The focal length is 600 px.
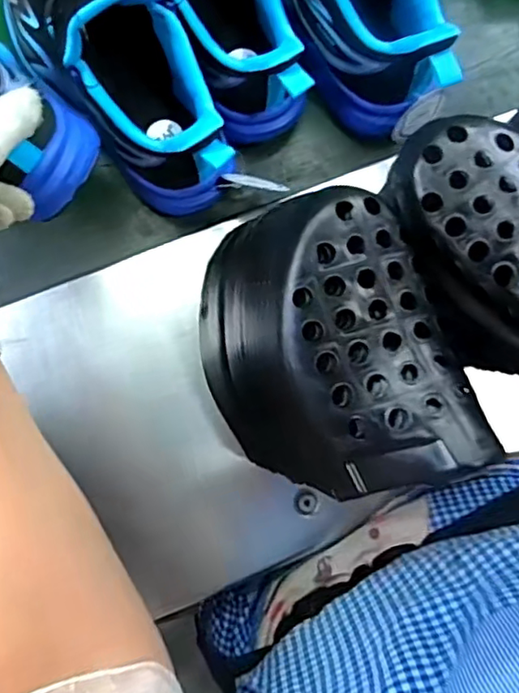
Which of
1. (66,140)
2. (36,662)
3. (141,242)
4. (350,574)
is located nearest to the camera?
(36,662)

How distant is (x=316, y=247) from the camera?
28.8 centimetres

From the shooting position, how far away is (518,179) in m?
0.292

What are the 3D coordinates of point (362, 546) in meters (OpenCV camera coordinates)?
(0.063, 0.123, 0.410)

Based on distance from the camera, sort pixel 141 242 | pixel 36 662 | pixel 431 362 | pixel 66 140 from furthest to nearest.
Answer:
pixel 141 242 → pixel 66 140 → pixel 431 362 → pixel 36 662

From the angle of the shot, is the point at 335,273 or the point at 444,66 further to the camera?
the point at 444,66

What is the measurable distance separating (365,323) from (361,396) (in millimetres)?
34

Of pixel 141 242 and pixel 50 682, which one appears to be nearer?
pixel 50 682

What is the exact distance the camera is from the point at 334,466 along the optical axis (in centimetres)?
30.5

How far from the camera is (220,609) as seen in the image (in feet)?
1.597

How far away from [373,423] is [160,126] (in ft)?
0.904

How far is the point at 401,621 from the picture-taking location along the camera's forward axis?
1.007ft

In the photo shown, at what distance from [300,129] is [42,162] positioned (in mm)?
229

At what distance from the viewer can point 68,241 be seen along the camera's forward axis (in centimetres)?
46.9

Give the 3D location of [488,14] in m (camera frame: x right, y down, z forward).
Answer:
(0.197, -0.287, 0.505)

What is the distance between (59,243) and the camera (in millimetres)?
468

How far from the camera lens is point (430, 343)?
291mm

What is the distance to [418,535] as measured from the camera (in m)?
0.404

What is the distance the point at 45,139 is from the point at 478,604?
0.329 meters

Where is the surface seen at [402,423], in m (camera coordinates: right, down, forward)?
(0.062, 0.032, 0.280)

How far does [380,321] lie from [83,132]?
8.72 inches

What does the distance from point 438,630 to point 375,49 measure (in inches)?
13.24

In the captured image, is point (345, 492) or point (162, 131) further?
point (162, 131)
